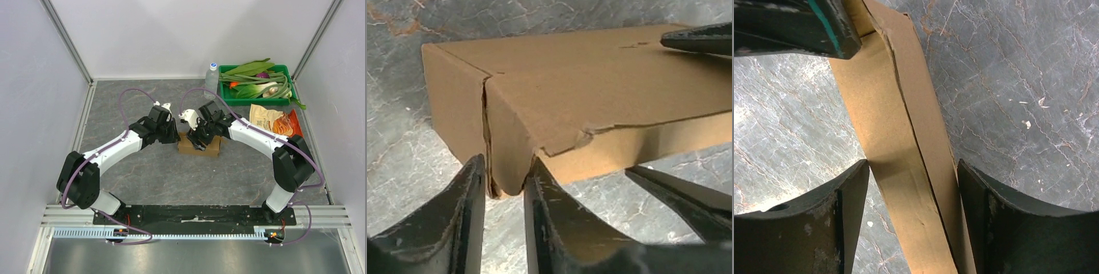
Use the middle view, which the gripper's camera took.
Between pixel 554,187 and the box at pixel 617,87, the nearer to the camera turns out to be pixel 554,187.
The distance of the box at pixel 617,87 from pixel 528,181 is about 52 mm.
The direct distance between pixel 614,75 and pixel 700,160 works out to 231 mm.
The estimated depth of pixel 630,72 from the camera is 168 mm.
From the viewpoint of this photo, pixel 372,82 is 210 mm away.
